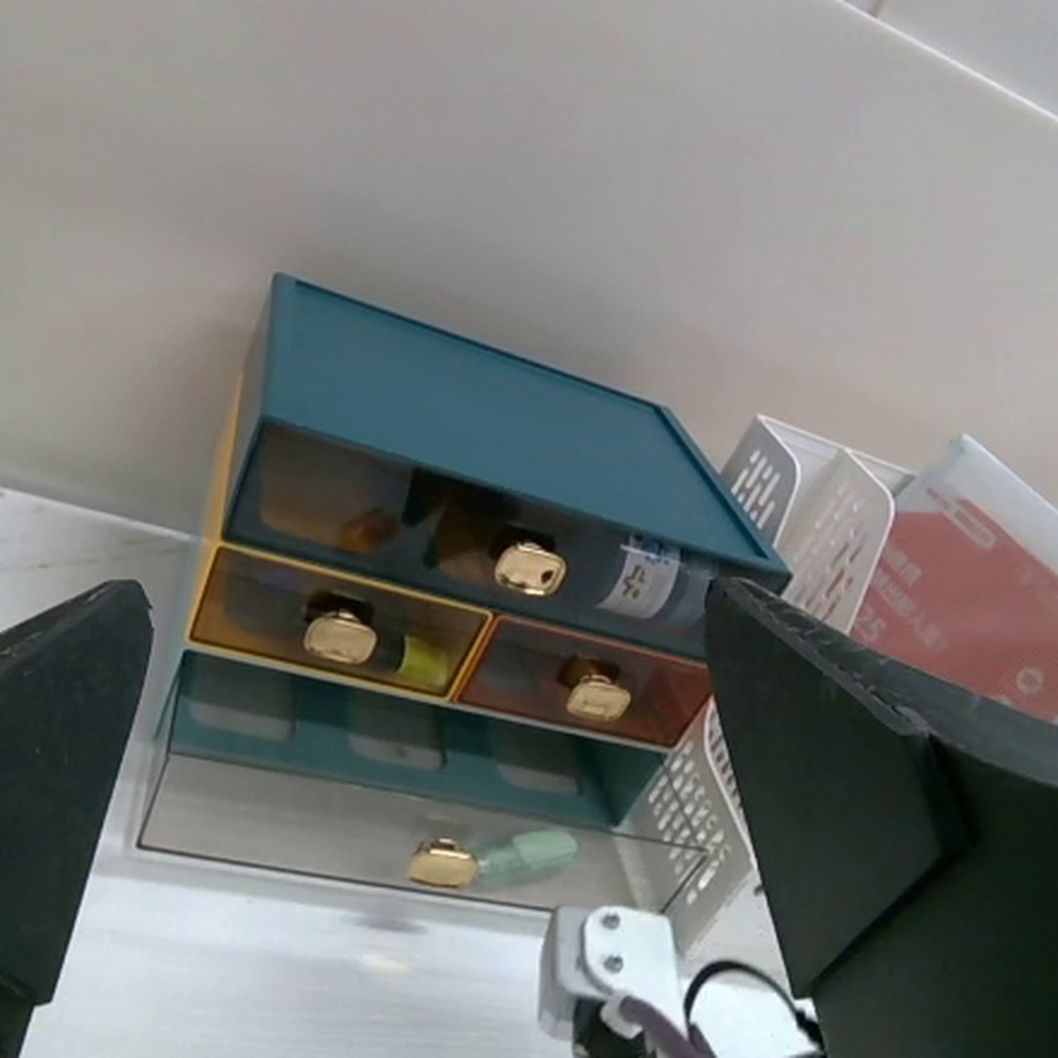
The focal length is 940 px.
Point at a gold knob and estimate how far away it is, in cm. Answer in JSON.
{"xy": [441, 866], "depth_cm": 51.5}
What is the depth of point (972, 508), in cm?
67.0
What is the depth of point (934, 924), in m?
0.08
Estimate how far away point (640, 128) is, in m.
0.68
